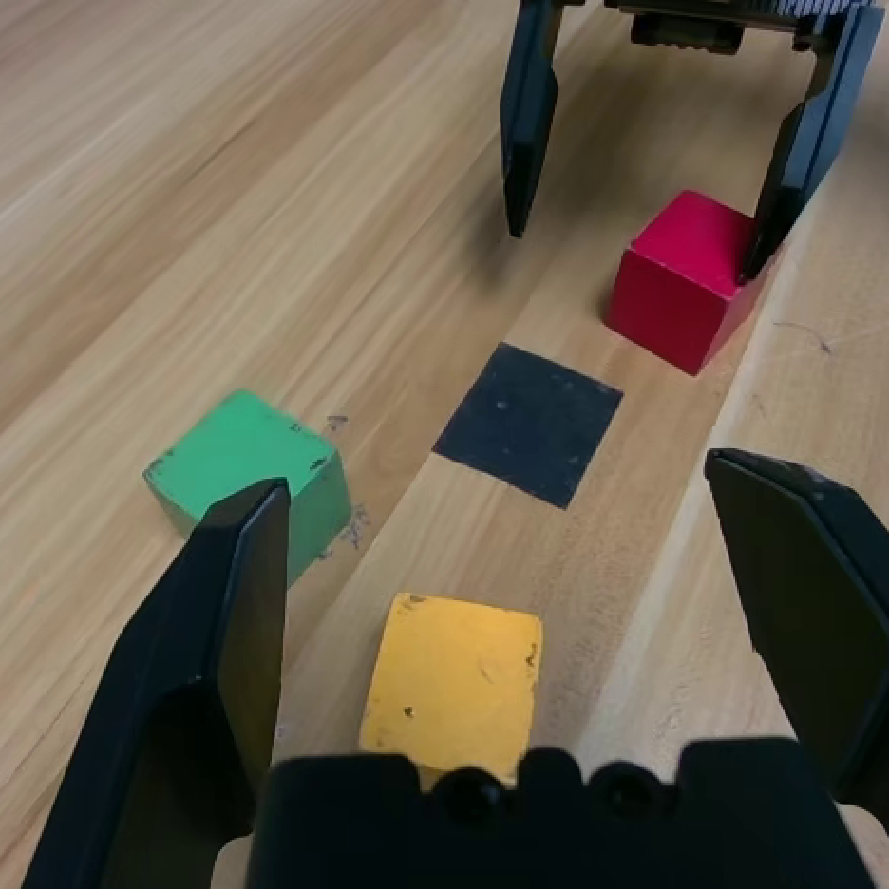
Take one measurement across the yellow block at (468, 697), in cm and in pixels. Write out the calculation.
True size ≈ 3.8 cm
Endpoints: (373, 678), (533, 710)
Size in pixels = sqrt((533 - 373)^2 + (710 - 678)^2) = 163 px
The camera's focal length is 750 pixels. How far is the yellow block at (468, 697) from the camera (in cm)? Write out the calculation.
Depth = focal length * true size / size in pixels = 750 * 3.8 / 163 = 17.5 cm
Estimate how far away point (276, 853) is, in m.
0.06
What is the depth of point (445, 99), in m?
0.36
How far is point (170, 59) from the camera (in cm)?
39.0
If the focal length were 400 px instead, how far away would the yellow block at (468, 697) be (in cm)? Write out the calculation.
Depth = focal length * true size / size in pixels = 400 * 3.8 / 163 = 9.3 cm
